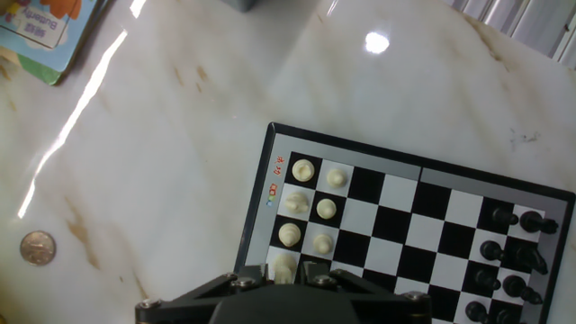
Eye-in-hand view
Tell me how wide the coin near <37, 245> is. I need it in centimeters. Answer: About 2.6 cm.
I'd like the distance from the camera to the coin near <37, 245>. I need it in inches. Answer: Somewhere near 11.6 in.
